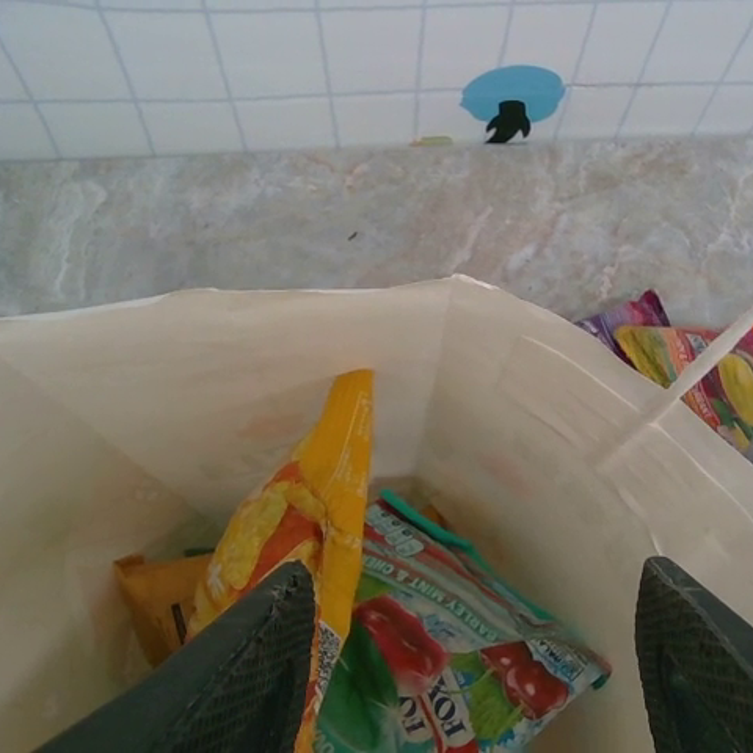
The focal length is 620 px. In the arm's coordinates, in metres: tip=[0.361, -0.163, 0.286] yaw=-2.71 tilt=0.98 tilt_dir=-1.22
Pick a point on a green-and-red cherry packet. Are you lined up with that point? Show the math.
Green-and-red cherry packet: at (461, 643)
Going straight down, the gripper lands at: (430, 657)
Offset right in the picture: about 0.011 m
Offset up in the picture: about 0.005 m
Picture right, in the arm's axes = (cos(yaw), sin(yaw)) = (cos(-2.71), sin(-2.71)) = (-0.908, -0.418)
Picture up, in the arm's axes = (-sin(yaw), cos(yaw)) = (0.418, -0.908)
Move = offset right * picture right + offset up * picture up = 0.011 * (-0.908, -0.418) + 0.005 * (0.418, -0.908) = (-0.008, -0.009) m
New position = tip + move = (0.361, -0.163) + (-0.008, -0.009) = (0.353, -0.172) m
Distance to move = sqrt((-0.008)^2 + (-0.009)^2) = 0.012 m
Lined up (within 0.02 m)? 0.012 < 0.02, so yes
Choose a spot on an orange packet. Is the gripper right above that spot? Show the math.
Orange packet: at (152, 596)
Going straight down, the gripper lands at: (430, 657)
Offset right in the picture: about -0.112 m
Offset up in the picture: about 0.024 m
Picture right, in the arm's axes = (cos(yaw), sin(yaw)) = (cos(-2.71), sin(-2.71)) = (-0.908, -0.418)
Picture up, in the arm's axes = (-sin(yaw), cos(yaw)) = (0.418, -0.908)
Move = offset right * picture right + offset up * picture up = -0.112 * (-0.908, -0.418) + 0.024 * (0.418, -0.908) = (0.112, 0.025) m
New position = tip + move = (0.361, -0.163) + (0.112, 0.025) = (0.473, -0.138) m
Distance to move = sqrt(0.112^2 + 0.025^2) = 0.115 m
Lined up (within 0.02 m)? 0.115 >= 0.02, so no
